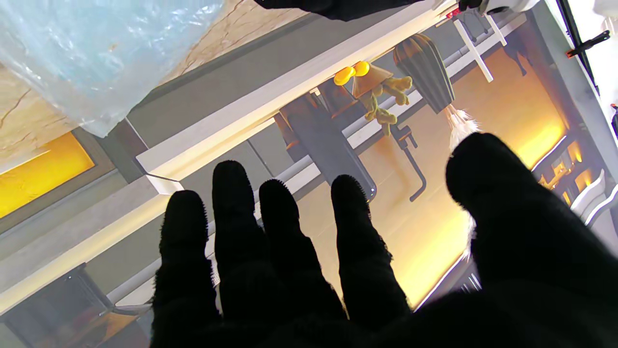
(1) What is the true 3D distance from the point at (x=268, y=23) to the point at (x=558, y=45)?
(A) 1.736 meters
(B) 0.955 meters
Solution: (B)
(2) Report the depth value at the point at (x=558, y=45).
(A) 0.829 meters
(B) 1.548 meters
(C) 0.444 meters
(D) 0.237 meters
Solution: (A)
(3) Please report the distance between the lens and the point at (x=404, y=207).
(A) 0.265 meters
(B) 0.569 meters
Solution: (B)
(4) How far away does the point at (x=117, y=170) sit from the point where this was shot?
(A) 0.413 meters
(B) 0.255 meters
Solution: (A)
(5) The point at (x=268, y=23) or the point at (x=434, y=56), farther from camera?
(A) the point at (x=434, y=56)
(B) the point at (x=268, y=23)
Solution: (A)
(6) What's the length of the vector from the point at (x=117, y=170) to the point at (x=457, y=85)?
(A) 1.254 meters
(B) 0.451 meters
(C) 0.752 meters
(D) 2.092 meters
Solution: (C)
